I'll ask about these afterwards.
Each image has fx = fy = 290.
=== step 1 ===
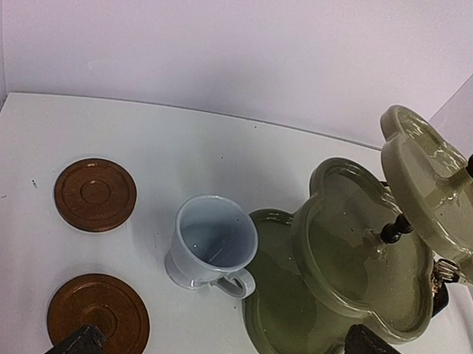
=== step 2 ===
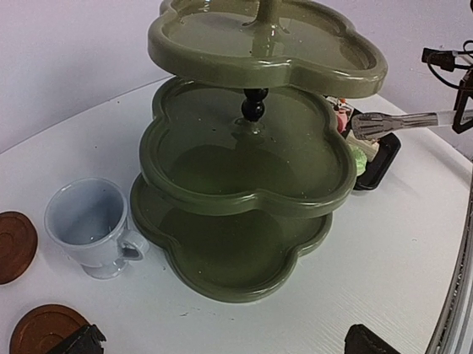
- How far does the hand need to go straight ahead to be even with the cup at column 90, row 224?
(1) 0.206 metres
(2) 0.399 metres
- 1
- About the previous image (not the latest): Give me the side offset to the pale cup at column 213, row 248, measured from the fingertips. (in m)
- 0.014 metres to the left.
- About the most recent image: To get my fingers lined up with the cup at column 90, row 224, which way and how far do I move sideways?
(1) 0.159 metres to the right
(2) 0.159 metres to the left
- 2
